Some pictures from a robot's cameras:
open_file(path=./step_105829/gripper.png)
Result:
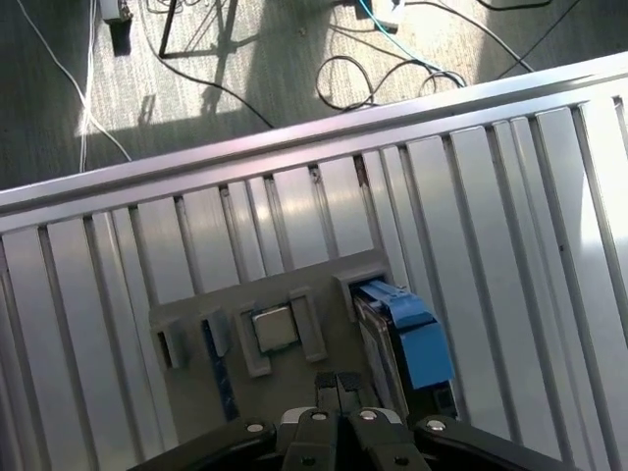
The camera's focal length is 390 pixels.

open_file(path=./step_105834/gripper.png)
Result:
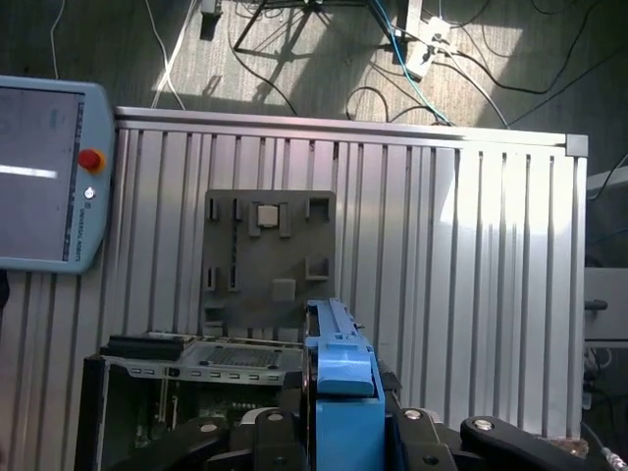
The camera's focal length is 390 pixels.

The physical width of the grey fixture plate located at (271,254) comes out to 20.4 cm.
